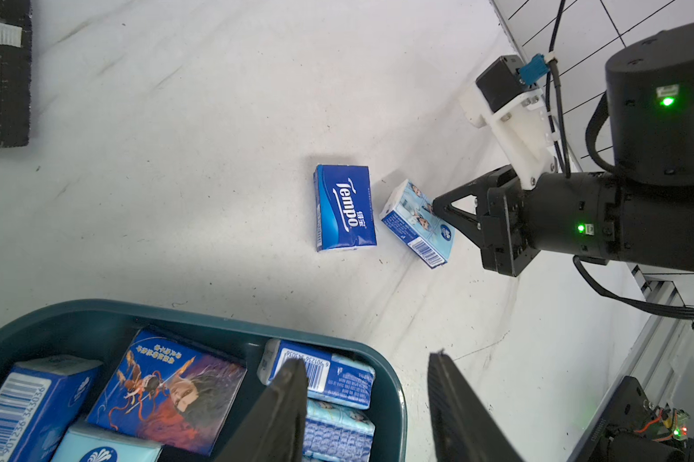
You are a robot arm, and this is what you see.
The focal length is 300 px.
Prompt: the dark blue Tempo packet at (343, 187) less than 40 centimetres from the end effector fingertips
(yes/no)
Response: yes

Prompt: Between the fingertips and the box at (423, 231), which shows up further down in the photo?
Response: the fingertips

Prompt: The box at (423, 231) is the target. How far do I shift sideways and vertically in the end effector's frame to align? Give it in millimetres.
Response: 61 millimetres right / 67 millimetres down

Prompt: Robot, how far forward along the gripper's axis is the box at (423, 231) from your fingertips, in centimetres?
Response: 17.8 centimetres

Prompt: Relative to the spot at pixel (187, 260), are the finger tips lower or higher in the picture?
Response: lower

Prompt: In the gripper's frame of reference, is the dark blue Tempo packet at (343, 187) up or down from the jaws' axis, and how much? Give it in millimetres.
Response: 25 millimetres down

